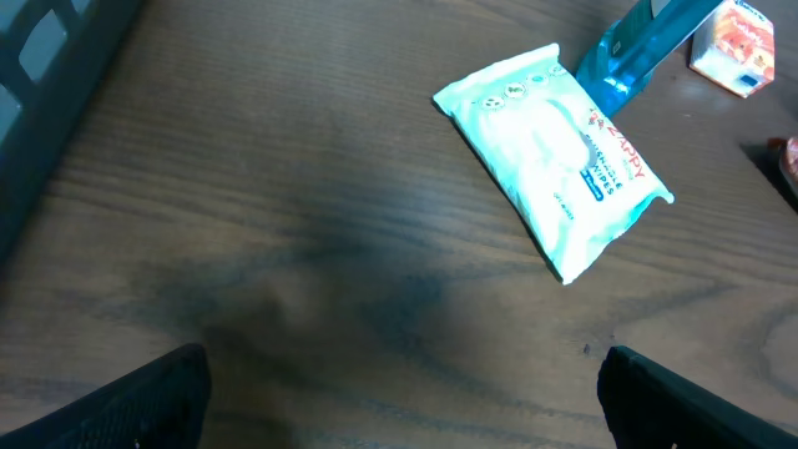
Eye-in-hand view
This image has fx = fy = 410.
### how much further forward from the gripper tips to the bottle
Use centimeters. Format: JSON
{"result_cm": 17.0}

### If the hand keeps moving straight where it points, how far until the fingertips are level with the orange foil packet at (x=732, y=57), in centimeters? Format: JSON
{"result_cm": 25.1}

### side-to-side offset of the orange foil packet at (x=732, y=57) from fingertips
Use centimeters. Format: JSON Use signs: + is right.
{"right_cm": 24.4}

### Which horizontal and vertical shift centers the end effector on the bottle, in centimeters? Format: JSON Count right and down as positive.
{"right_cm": 13.9, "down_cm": -7.5}

